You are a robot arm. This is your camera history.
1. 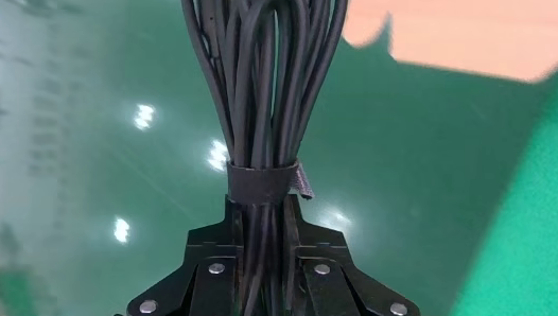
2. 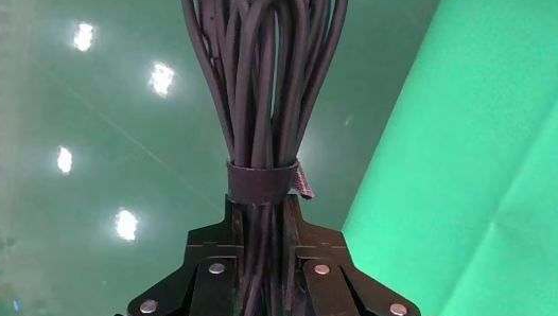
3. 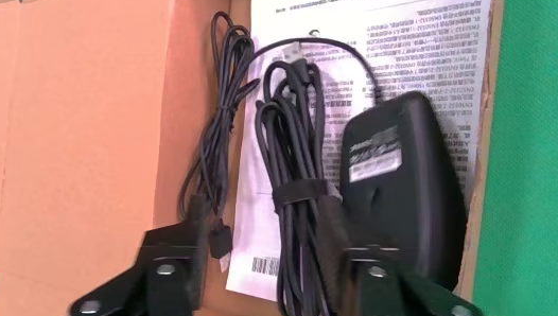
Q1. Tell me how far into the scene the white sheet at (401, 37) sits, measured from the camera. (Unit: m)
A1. Depth: 0.254 metres.

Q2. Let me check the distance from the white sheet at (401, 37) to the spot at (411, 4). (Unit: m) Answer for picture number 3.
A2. Somewhere around 0.017 metres.

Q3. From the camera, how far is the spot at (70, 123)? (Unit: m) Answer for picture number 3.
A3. Somewhere near 0.362 metres.

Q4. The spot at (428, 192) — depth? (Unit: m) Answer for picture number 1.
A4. Roughly 0.485 metres.

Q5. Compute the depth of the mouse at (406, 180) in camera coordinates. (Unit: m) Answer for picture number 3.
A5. Depth: 0.213 metres.

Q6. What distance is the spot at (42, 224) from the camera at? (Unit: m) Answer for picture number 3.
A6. Its depth is about 0.372 metres.

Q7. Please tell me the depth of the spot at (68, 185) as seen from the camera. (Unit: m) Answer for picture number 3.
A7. I'd say 0.357 metres.

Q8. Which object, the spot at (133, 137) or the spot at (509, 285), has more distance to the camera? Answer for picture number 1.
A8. I think the spot at (133, 137).

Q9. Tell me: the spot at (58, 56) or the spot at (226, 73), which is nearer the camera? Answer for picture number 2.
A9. Should be the spot at (226, 73).

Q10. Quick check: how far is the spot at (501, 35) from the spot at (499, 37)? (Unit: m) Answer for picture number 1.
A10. ~0.002 metres

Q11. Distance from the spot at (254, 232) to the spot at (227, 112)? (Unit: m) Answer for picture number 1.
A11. Around 0.039 metres, point to point.

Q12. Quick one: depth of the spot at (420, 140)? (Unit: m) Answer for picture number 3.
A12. Approximately 0.214 metres.

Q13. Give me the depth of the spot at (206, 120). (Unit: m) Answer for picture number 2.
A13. 0.577 metres from the camera.

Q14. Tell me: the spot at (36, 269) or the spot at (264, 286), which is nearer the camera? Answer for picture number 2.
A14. The spot at (264, 286) is closer to the camera.

